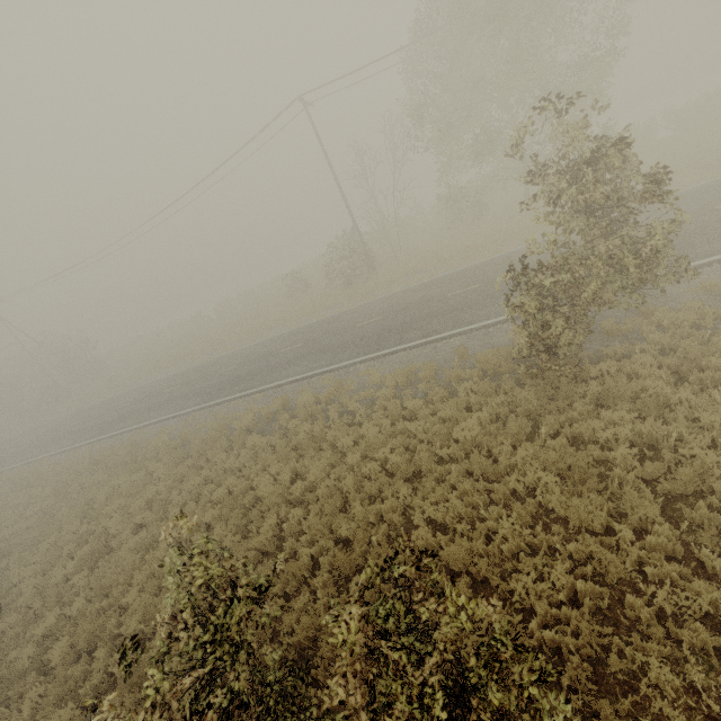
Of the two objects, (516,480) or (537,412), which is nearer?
(516,480)

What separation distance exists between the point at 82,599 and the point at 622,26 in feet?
97.1

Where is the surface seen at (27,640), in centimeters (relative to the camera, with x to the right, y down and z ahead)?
(-926, 779, 1003)

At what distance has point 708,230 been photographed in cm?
1221

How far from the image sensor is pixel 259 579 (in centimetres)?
491

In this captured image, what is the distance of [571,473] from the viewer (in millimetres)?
7273

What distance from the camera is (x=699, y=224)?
12.7 meters

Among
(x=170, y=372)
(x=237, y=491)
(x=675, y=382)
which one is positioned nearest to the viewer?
(x=675, y=382)

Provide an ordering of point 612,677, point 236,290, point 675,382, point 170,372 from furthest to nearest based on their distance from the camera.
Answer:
point 236,290 > point 170,372 > point 675,382 > point 612,677

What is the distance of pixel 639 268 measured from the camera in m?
8.47

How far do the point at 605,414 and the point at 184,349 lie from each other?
3375 centimetres

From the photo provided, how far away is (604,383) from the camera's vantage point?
9.06 m

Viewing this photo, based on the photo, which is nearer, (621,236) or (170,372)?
(621,236)

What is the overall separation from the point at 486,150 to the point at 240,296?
98.4 ft

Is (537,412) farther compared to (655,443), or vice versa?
(537,412)

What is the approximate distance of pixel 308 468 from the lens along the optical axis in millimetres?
11273

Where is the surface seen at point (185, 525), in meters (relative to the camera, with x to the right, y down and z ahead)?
(-2.07, 1.95, 4.27)

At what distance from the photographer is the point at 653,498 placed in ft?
21.3

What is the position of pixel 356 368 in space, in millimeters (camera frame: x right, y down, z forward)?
(-170, 364, 15523)

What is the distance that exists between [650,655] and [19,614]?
627 inches

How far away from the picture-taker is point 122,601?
978 centimetres
